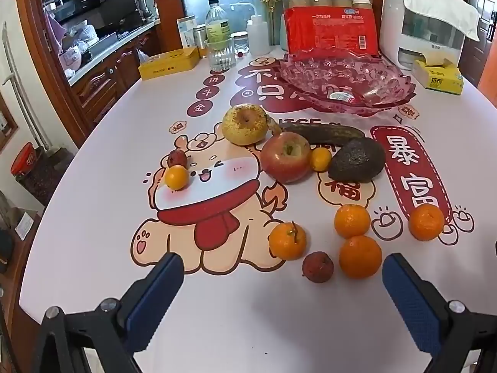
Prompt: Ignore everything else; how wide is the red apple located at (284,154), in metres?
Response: I'd put it at 0.063 metres.

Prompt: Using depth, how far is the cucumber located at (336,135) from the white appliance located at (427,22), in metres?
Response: That's roughly 0.522 metres.

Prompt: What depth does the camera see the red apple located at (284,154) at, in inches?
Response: It's 11.0 inches away.

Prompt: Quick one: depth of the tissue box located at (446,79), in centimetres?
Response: Somewhere near 46.4 centimetres.

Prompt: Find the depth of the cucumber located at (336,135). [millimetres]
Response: Around 331 millimetres.

